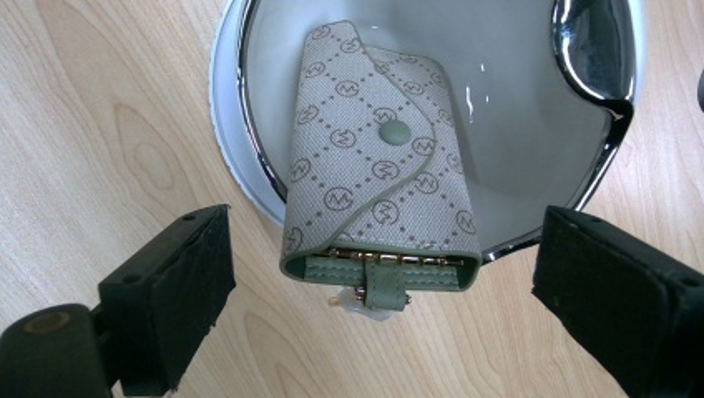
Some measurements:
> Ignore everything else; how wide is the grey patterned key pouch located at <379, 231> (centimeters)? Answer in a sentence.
From the image, the width of the grey patterned key pouch located at <379, 231> is estimated at 5.7 centimetres.
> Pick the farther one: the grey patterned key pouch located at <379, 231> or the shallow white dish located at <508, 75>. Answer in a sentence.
Between the grey patterned key pouch located at <379, 231> and the shallow white dish located at <508, 75>, the greater distance from the camera belongs to the shallow white dish.
